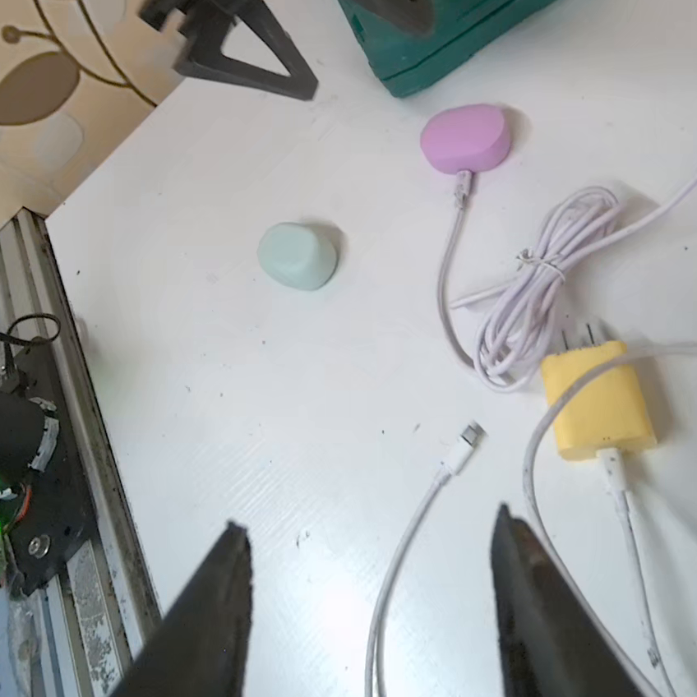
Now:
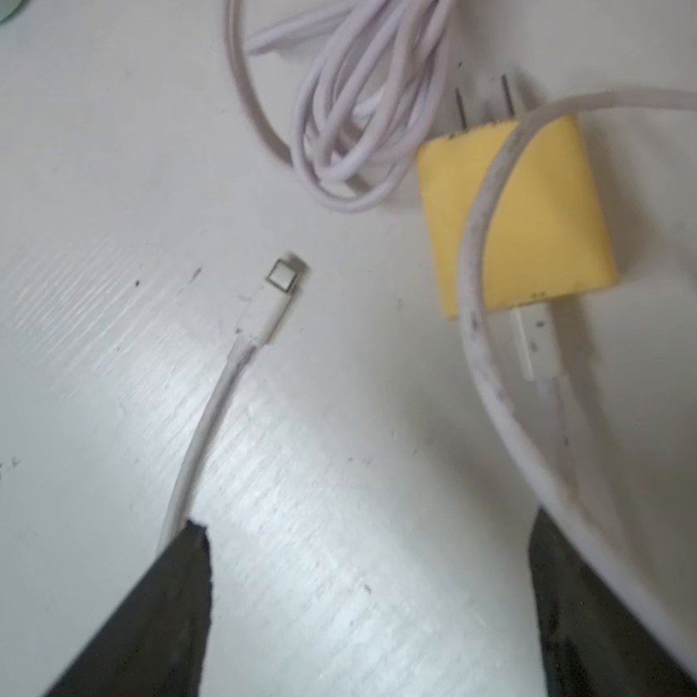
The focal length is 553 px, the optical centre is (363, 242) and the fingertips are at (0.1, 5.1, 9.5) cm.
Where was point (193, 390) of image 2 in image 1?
[413, 496]
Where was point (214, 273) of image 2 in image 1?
[428, 427]
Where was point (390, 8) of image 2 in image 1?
[525, 291]
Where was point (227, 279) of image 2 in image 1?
[435, 431]
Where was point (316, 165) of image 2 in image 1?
[486, 367]
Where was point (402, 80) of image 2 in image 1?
[530, 326]
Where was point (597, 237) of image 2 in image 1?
[640, 414]
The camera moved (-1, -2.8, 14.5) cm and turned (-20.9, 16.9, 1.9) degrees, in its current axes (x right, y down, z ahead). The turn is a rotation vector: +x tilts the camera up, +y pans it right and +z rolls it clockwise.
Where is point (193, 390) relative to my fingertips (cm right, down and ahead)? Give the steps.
Same point in image 1: (413, 496)
Lens distortion: small, but non-square pixels can throw off triangulation
Estimated depth ≈ 16.6 cm
Right of the camera ≈ -5.1 cm
Down from the camera ≈ 4.1 cm
From the fingertips = (right, down, depth) - fingertips = (-5.1, 4.1, 16.6) - (0.1, 5.1, 9.5) = (-5.2, -1.0, 7.1) cm
Would the fingertips close on that exact spot? no
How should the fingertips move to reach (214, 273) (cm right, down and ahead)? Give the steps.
Same point in image 1: (428, 427)
Lens distortion: small, but non-square pixels can throw off triangulation
Estimated depth ≈ 17.0 cm
Right of the camera = (x - centre x) * depth / focal length = (214 - 363) * 17.0 / 553 = -4.6 cm
Down from the camera = (y - centre y) * depth / focal length = (273 - 242) * 17.0 / 553 = 1.0 cm
From the fingertips = (right, down, depth) - fingertips = (-4.6, 1.0, 17.0) - (0.1, 5.1, 9.5) = (-4.7, -4.1, 7.5) cm
Would the fingertips close on that exact spot? no
